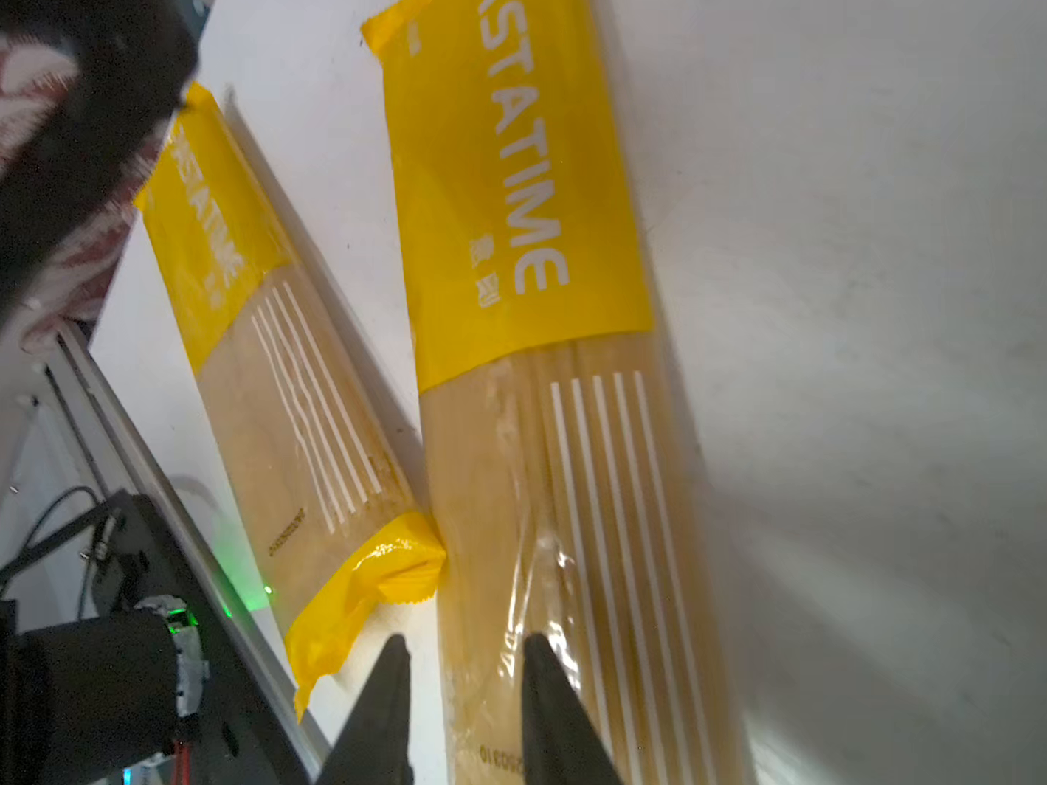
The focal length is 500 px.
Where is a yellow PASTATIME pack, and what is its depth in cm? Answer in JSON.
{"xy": [521, 251], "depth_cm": 14.9}
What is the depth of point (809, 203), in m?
0.132
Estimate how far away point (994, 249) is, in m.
0.111
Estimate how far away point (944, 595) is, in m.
0.108
